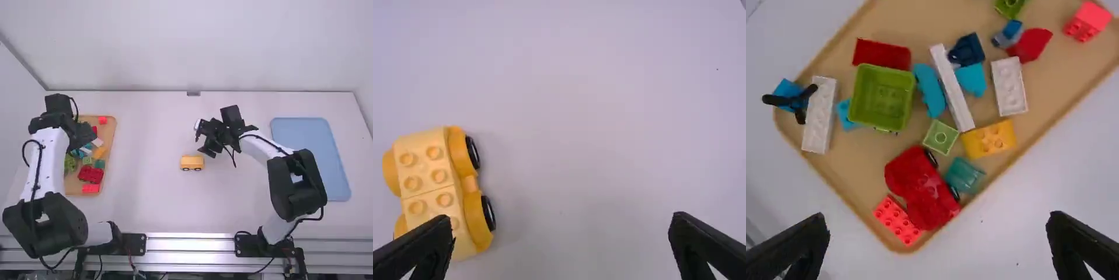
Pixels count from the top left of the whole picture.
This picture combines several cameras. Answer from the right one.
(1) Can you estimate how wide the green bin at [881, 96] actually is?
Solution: 0.067 metres
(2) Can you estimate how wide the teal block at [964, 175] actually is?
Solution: 0.041 metres
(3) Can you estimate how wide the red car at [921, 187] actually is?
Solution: 0.051 metres
